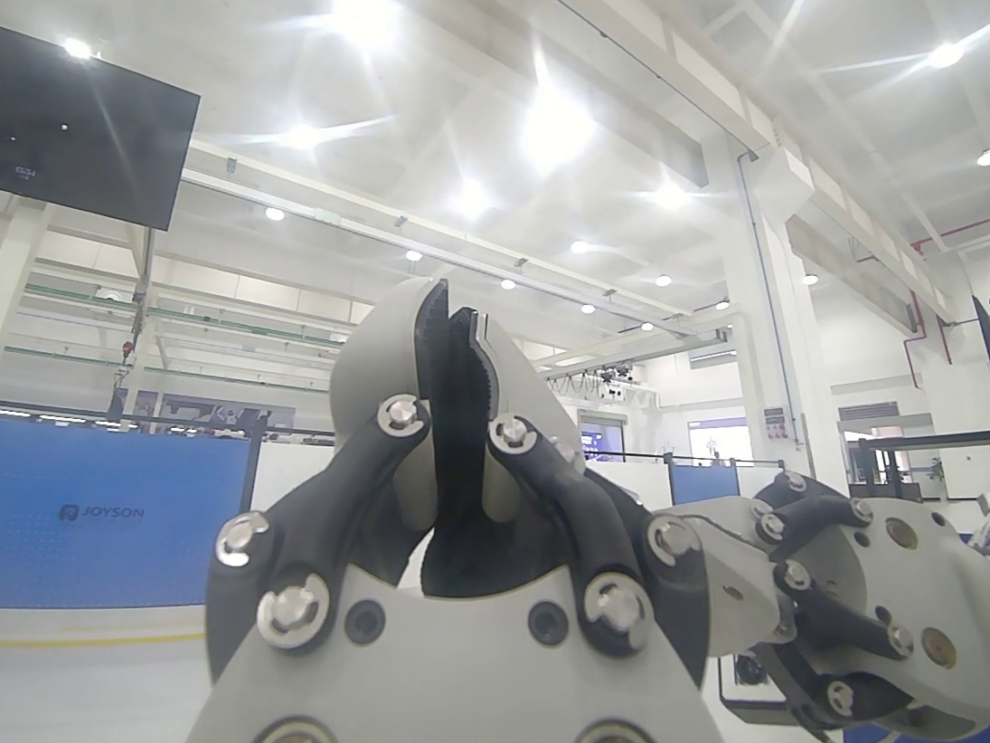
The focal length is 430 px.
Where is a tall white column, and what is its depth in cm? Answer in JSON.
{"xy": [30, 222], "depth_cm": 223.4}
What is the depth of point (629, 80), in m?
4.78
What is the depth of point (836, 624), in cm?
11.2
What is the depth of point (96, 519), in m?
2.26
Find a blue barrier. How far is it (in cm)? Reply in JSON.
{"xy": [62, 517], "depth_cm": 217.2}
